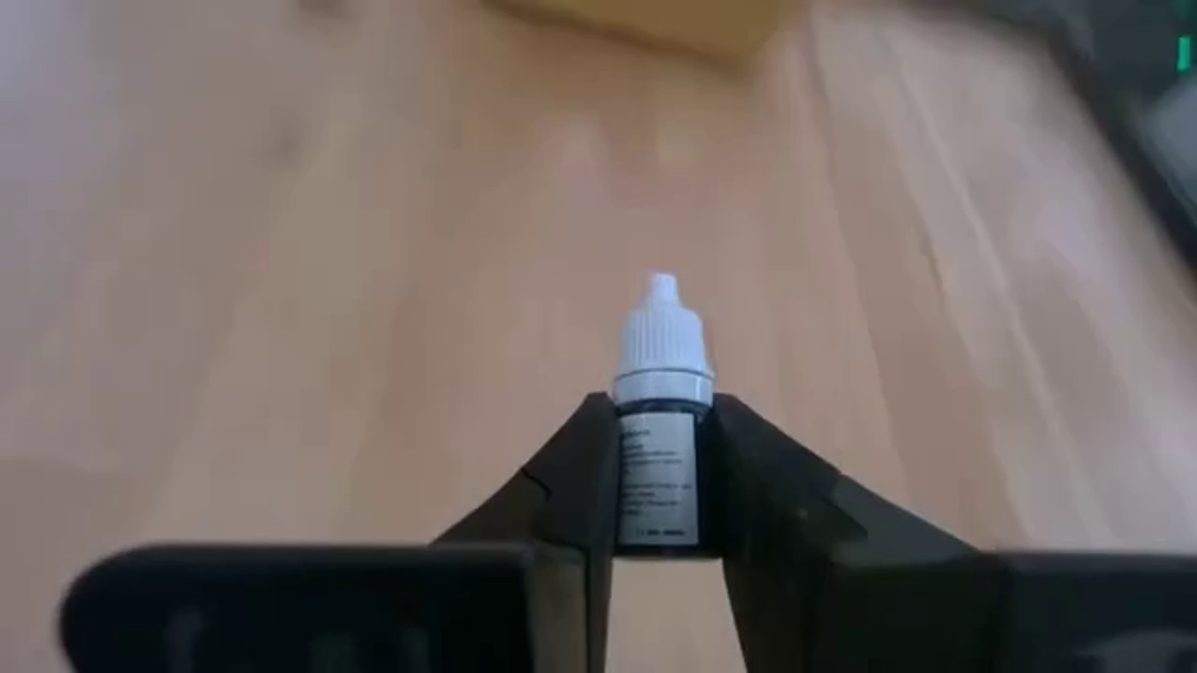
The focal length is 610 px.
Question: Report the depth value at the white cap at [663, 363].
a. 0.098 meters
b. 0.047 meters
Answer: a

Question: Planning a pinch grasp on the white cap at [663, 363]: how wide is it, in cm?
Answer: 1.3 centimeters

